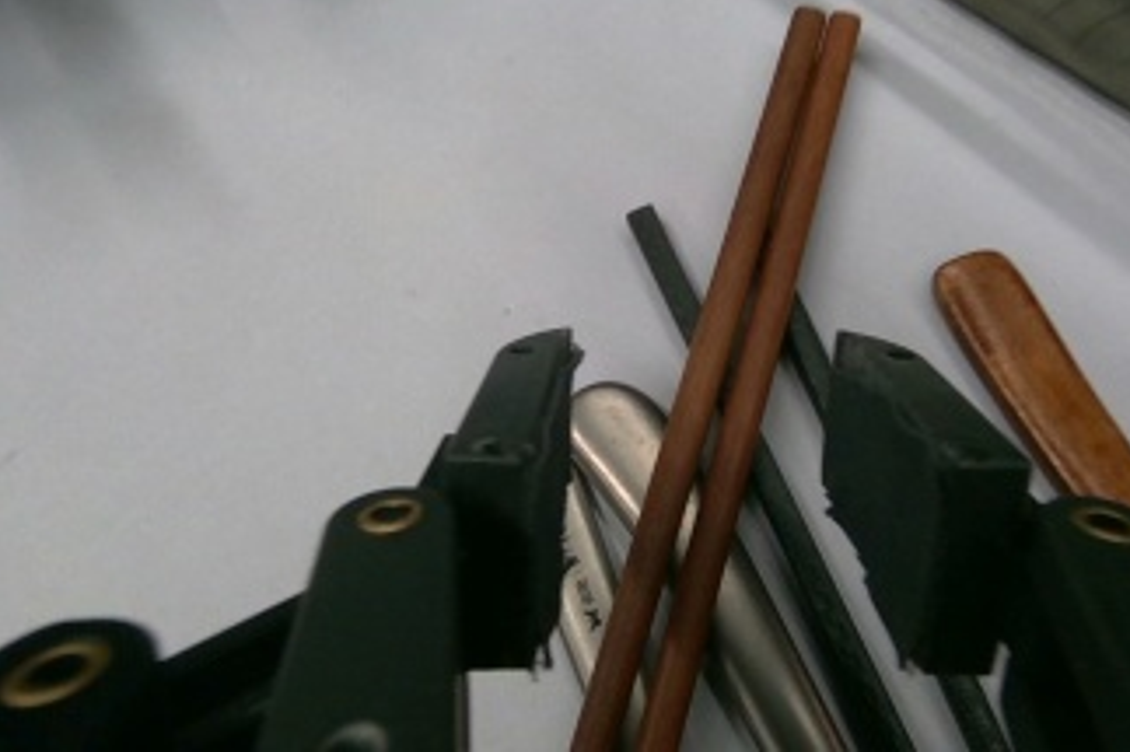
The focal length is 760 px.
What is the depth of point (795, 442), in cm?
13.9
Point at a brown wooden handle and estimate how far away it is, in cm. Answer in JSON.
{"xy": [1009, 341], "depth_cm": 13.7}
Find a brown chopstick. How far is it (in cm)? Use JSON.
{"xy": [645, 571], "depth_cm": 12.0}
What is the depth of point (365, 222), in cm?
17.4
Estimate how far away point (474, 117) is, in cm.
18.5
